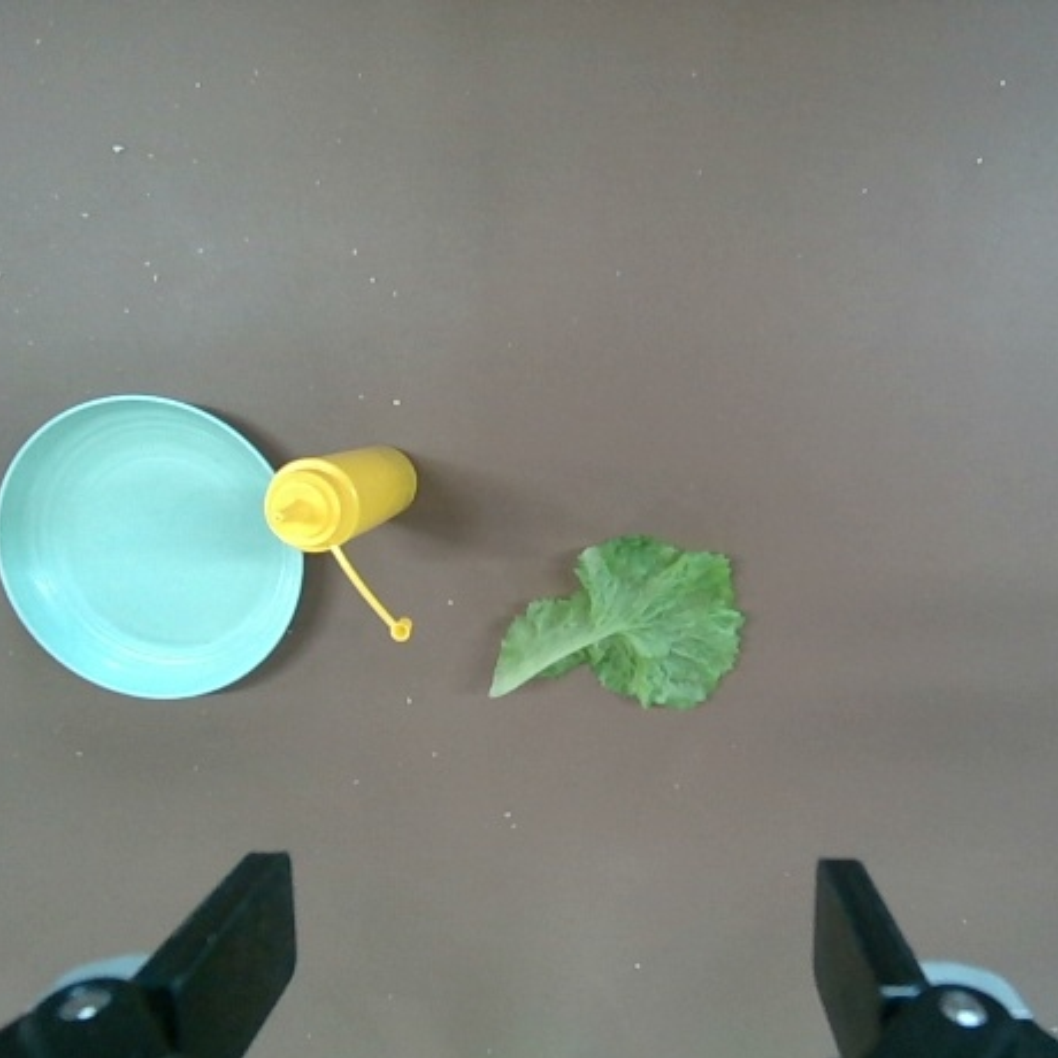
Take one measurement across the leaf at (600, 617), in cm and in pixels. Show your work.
Real size ≈ 14.4 cm
Edges: (525, 613), (741, 627)
Size in pixels = √((741 - 525)² + (627 - 613)²) = 216 px
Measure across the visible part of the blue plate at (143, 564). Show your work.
Real size ≈ 19.8 cm
Edges: (93, 401), (196, 693)
Size in pixels = √((196 - 93)² + (693 - 401)²) = 310 px
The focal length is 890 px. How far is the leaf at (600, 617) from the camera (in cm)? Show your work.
Depth = focal length · real size / size in pixels = 890 · 14.4 / 216 = 59.3 cm
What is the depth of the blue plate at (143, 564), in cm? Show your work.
Depth = focal length · real size / size in pixels = 890 · 19.8 / 310 = 56.8 cm
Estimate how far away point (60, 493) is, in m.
0.574
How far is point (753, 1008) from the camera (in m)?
0.659
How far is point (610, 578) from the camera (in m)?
0.579
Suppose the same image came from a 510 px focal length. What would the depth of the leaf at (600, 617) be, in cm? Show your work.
Depth = focal length · real size / size in pixels = 510 · 14.4 / 216 = 34.0 cm
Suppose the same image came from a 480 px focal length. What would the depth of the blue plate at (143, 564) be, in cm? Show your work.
Depth = focal length · real size / size in pixels = 480 · 19.8 / 310 = 30.7 cm
